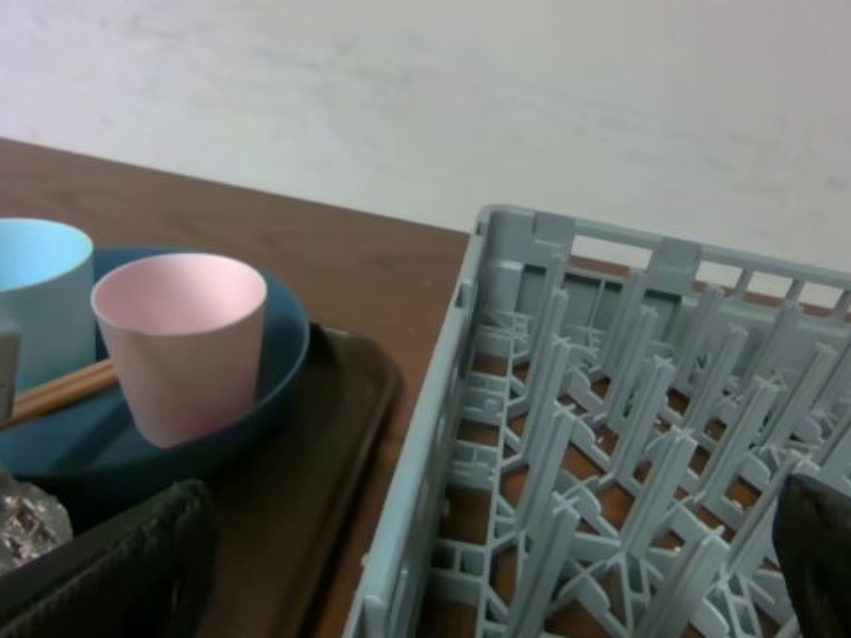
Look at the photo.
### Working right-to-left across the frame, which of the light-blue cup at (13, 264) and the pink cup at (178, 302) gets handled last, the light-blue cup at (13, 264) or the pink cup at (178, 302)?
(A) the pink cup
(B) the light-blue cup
B

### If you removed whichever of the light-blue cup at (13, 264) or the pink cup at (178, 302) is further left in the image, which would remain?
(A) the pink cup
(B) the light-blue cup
A

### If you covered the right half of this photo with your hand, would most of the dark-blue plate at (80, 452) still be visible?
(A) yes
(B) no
A

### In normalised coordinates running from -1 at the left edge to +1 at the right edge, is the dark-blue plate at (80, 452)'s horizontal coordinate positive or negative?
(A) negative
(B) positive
A

